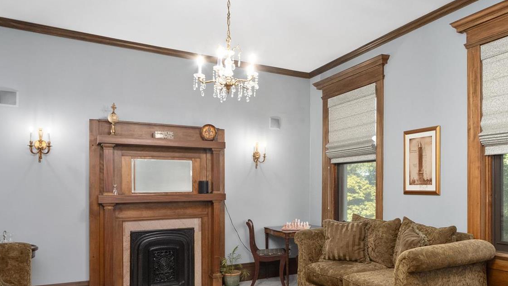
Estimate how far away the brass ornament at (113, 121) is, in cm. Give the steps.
Edges: (112, 103), (112, 135)
Real size ≈ 36.5 cm
Apparent size = 135 - 103 = 32 px
Focal length ≈ 360 px
Distance from the camera = focal length * real size / apparent size = 360 * 36.5 / 32 = 410.6 cm
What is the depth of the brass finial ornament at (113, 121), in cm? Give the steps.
Edges: (111, 105), (115, 134)
Real size ≈ 33.2 cm
Apparent size = sqrt((115 - 111)^2 + (134 - 105)^2) = 29 px
Distance from the camera = focal length * real size / apparent size = 360 * 33.2 / 29 = 412.1 cm
